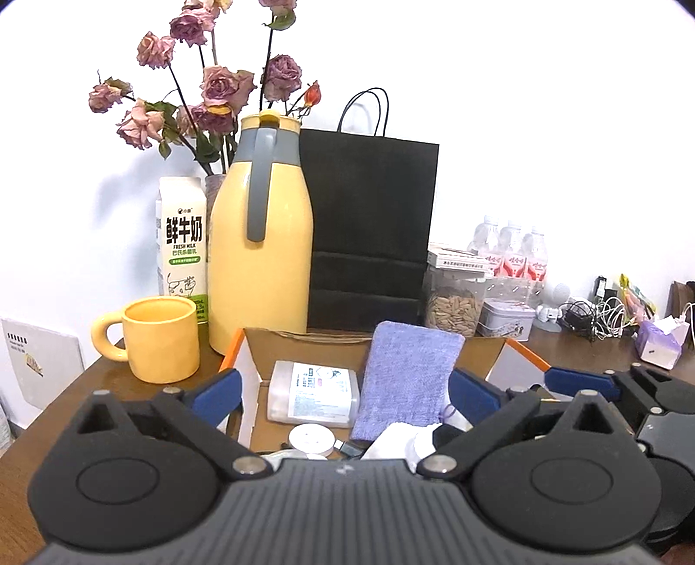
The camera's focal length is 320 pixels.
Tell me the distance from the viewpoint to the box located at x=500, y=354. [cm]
38.2 cm

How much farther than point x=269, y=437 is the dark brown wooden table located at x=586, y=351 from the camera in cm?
25.7 cm

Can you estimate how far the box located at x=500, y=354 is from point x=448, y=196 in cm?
36.0 cm

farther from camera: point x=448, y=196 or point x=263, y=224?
point x=448, y=196

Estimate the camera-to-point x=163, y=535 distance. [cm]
3.5 cm

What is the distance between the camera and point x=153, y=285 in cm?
62.2 cm

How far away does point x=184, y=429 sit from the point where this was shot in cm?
7.0 cm

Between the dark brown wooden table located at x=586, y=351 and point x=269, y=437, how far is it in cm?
62.3 cm

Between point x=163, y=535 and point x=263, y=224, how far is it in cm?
32.7 cm

